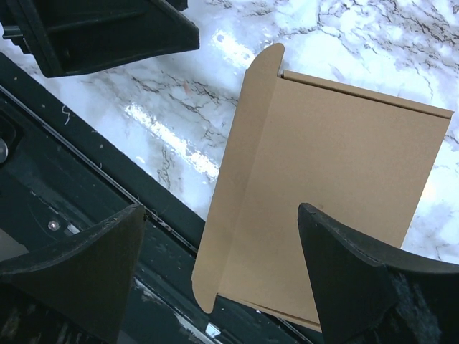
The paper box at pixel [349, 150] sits 12.6 cm from the gripper's fingertips.
